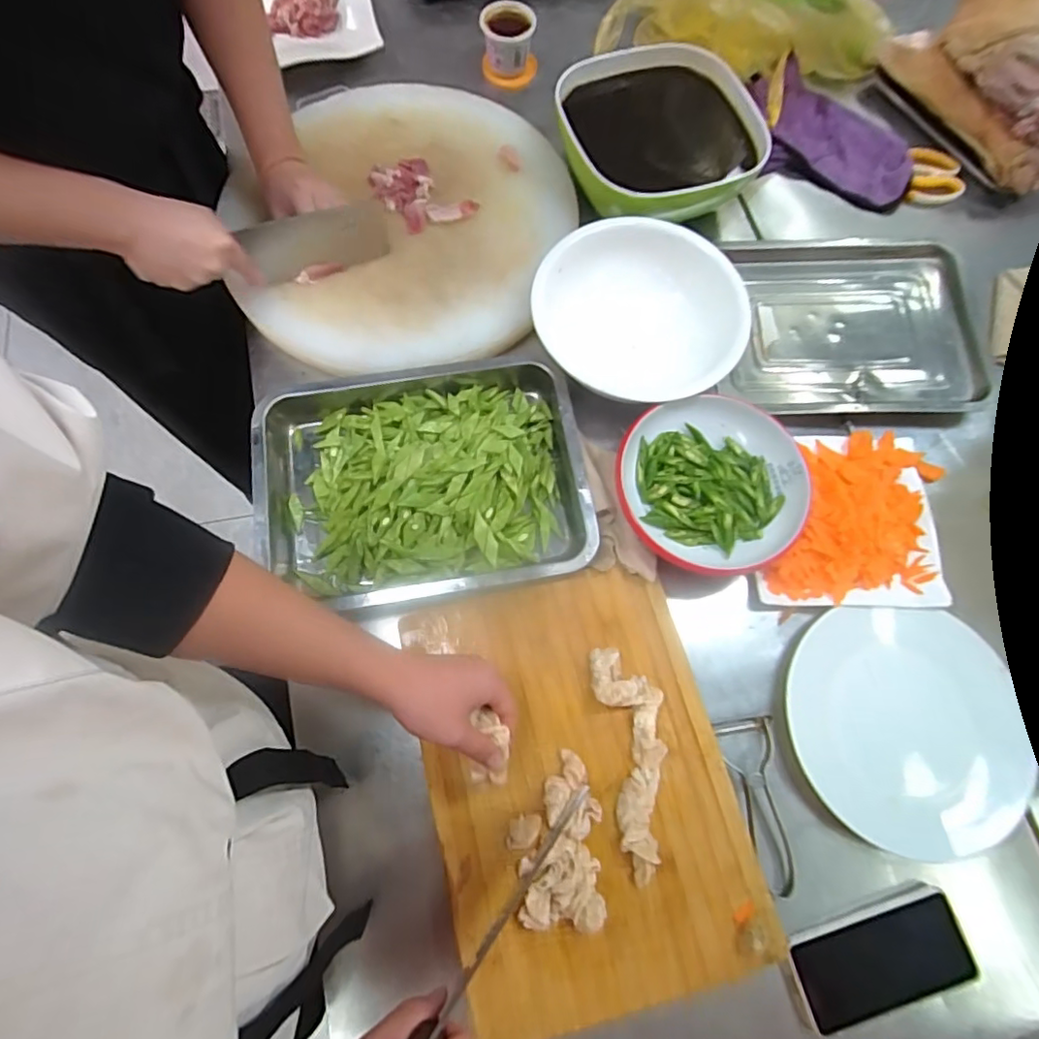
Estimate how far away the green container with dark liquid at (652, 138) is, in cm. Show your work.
Edge pixels: (560, 133), (771, 134)
True span: about 28.6 cm
Span in pixels = sqrt((771 - 560)^2 + (134 - 133)^2) = 211 px
Focal length: about 570 px
Distance = focal length * true span / span in pixels = 570 * 28.6 / 211 = 77.3 cm
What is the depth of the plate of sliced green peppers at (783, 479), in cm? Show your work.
Edge pixels: (616, 485), (811, 485)
True span: about 21.3 cm
Span in pixels = 811 - 616 = 195 px
Distance = focal length * true span / span in pixels = 570 * 21.3 / 195 = 62.3 cm
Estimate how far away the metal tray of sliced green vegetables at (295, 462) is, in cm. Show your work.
Edge pixels: (253, 499), (592, 499)
True span: about 37.7 cm
Span in pixels = 592 - 253 = 339 px
Distance = focal length * true span / span in pixels = 570 * 37.7 / 339 = 63.4 cm
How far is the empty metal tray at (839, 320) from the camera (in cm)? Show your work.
Edge pixels: (719, 384), (991, 384)
True span: about 34.0 cm
Span in pixels = 991 - 719 = 272 px
Distance = focal length * true span / span in pixels = 570 * 34.0 / 272 = 71.2 cm
